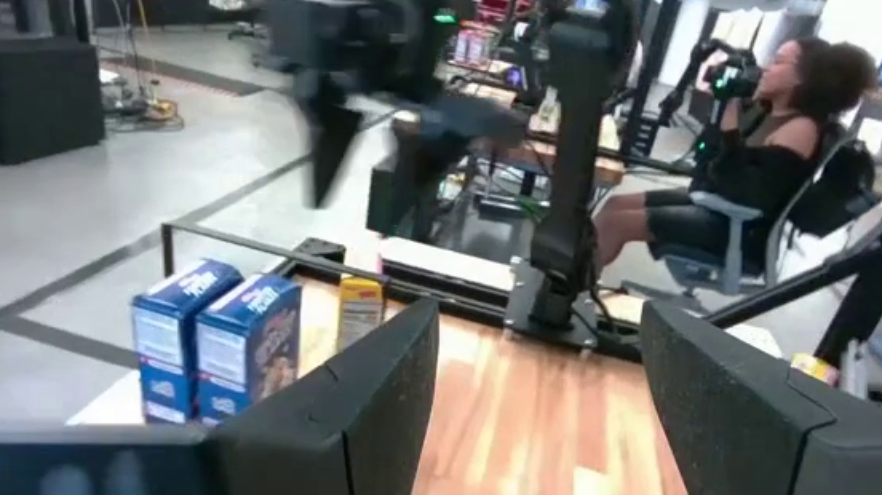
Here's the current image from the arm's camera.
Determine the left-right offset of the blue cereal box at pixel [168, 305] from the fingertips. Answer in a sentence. For the fingers to line up with the blue cereal box at pixel [168, 305], the hand should shift 0.245 metres to the left.
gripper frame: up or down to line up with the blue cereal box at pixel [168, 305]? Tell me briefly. The gripper should go down.
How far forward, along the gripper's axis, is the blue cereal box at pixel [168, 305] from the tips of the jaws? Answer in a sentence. Ignoring sideways offset, the blue cereal box at pixel [168, 305] is ahead of the fingertips along the gripper's pointing direction by 0.225 metres.
